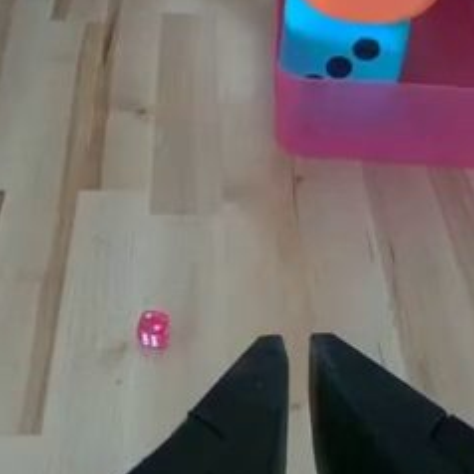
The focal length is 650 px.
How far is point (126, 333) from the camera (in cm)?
33.3
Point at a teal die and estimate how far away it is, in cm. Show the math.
Pixel: (335, 48)
Edges: (282, 18), (407, 46)
Size in pixels = √((407 - 282)² + (46 - 18)²) = 128 px
True size ≈ 7.8 cm
Distance = focal length · true size / size in pixels = 650 · 7.8 / 128 = 39.6 cm
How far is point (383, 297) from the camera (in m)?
0.356
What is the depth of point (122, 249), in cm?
36.7
